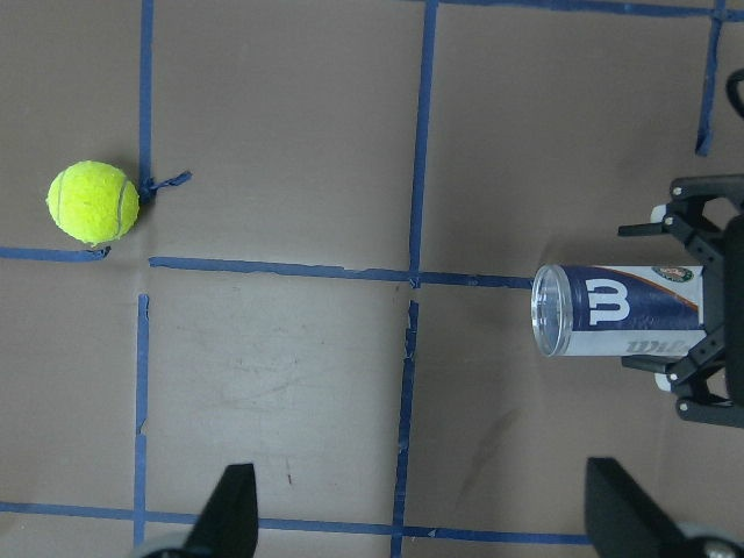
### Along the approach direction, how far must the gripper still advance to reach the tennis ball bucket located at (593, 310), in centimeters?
About 24.4 cm

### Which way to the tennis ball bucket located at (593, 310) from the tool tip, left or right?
Right

